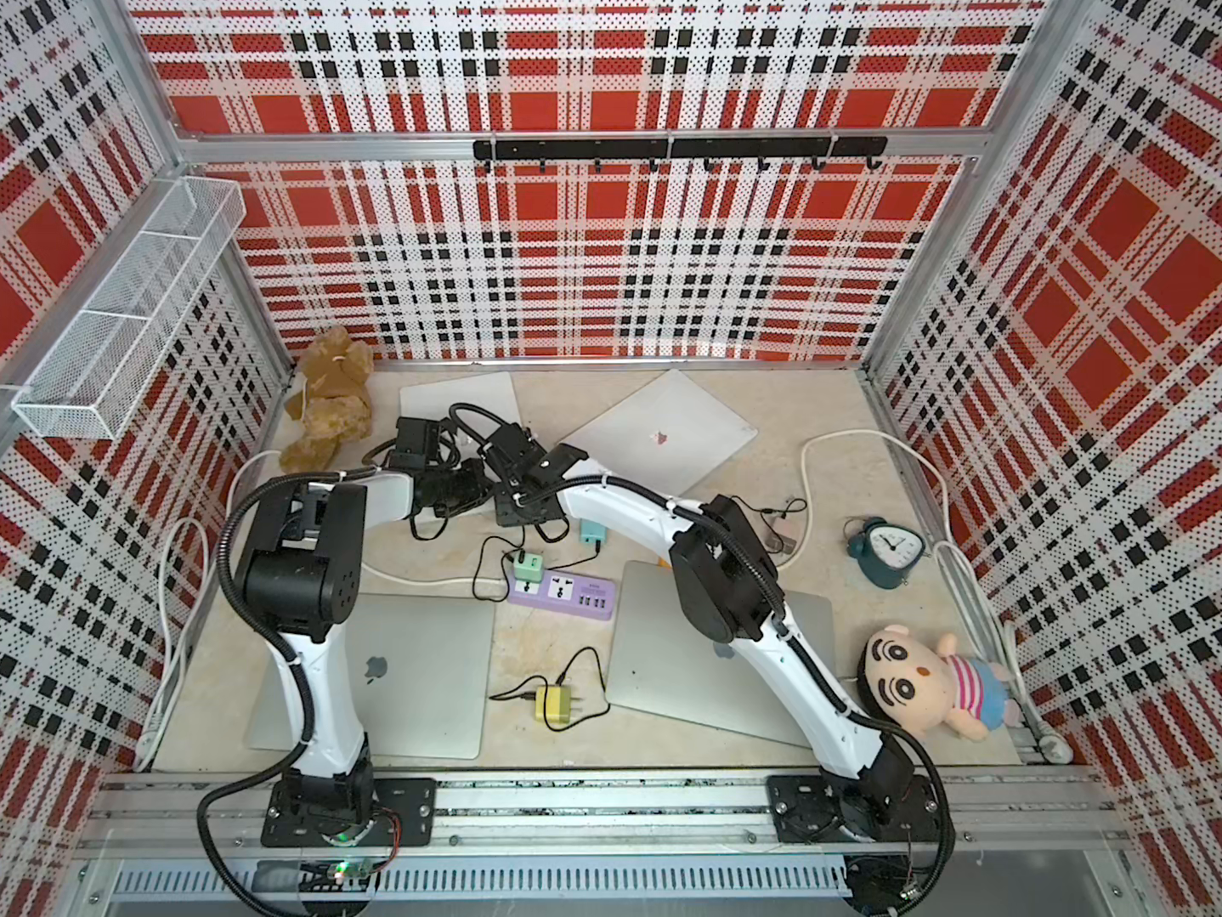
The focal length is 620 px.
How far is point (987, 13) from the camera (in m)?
0.801
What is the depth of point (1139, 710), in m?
0.720
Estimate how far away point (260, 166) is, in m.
0.949
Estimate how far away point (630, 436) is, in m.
1.134
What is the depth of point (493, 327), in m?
1.241
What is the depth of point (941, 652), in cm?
81.5
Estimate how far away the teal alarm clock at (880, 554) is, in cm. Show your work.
Real size ~ 10.0 cm
Opposite edges: (873, 585), (887, 522)
Size in pixels = sqrt((887 - 873)**2 + (585 - 522)**2) = 65 px
Distance = focal length * real size / size in pixels = 620 * 10.0 / 65 = 95.4 cm
